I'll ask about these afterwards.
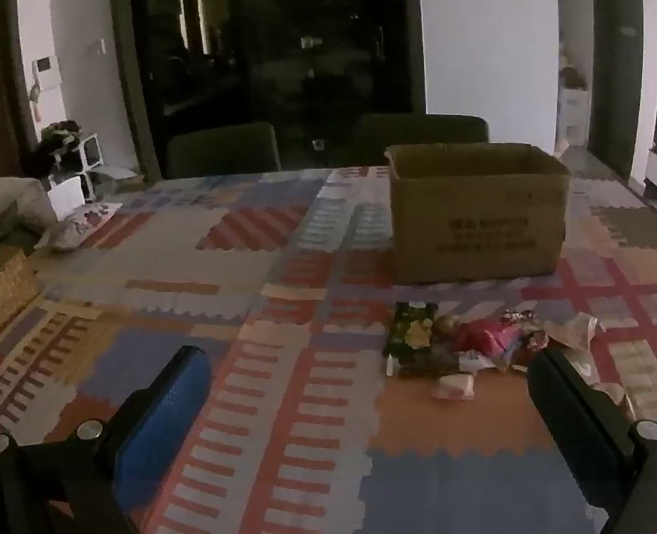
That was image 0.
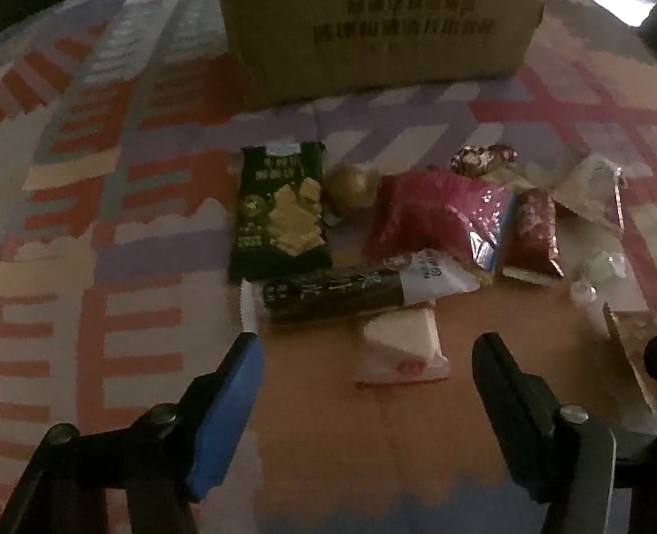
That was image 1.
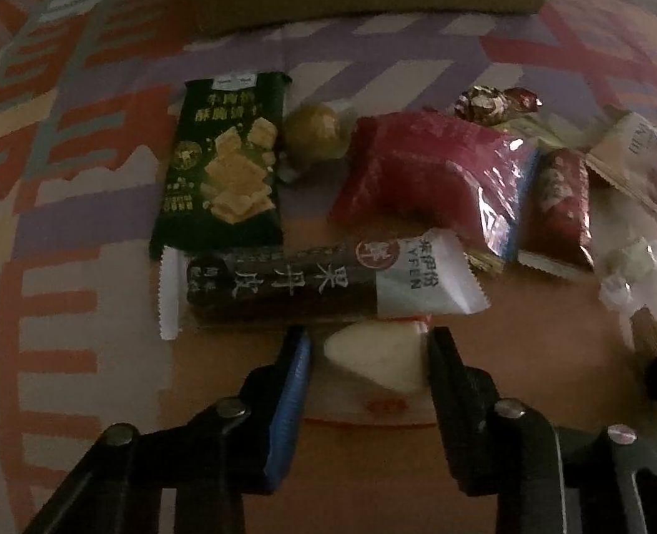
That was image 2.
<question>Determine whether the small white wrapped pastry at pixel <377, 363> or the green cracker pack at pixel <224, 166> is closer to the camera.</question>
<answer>the small white wrapped pastry</answer>
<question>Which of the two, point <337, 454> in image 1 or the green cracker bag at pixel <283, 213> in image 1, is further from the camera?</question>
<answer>the green cracker bag at pixel <283, 213> in image 1</answer>
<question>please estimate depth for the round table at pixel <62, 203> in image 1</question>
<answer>~225 mm</answer>
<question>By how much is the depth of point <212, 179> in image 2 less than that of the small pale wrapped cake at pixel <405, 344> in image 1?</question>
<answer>22 mm</answer>
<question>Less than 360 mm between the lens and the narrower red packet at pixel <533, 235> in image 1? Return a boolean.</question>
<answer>true</answer>
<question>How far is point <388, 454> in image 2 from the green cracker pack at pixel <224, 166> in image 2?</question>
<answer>~121 mm</answer>
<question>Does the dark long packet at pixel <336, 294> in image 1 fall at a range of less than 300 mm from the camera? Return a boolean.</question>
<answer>true</answer>
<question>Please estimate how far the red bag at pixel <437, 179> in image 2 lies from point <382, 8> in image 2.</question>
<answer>~142 mm</answer>
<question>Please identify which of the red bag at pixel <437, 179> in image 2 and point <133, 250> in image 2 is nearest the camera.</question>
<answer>the red bag at pixel <437, 179> in image 2</answer>
